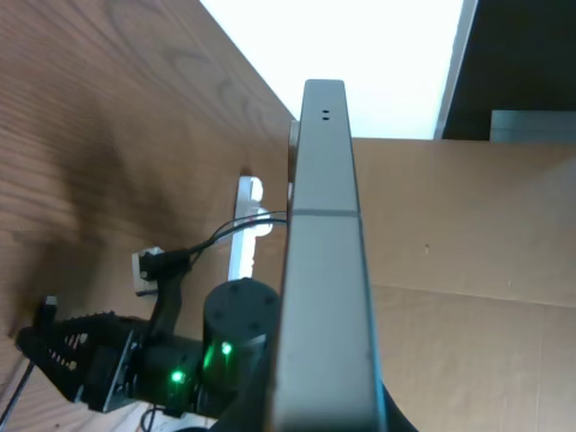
Of the surface at x=34, y=193 and the surface at x=435, y=59, which is a longer way from the camera? Answer in a sentence.
I'd go with the surface at x=435, y=59.
The surface at x=438, y=34 or the surface at x=445, y=166, which one's closer? Tell me briefly.
the surface at x=438, y=34
Work out which of the surface at x=462, y=396 and the surface at x=43, y=67 is closer to the camera. Answer in a sentence.
That would be the surface at x=43, y=67.
Looking at this photo, what's the depth of the surface at x=99, y=155 (centimetres)? No need to be exact. Tell me briefly.
Roughly 41 centimeters.
How far from the surface at x=462, y=396 is the surface at x=99, y=155 (centimetres)? No need to be exact. Tell me briefly.
95 centimeters
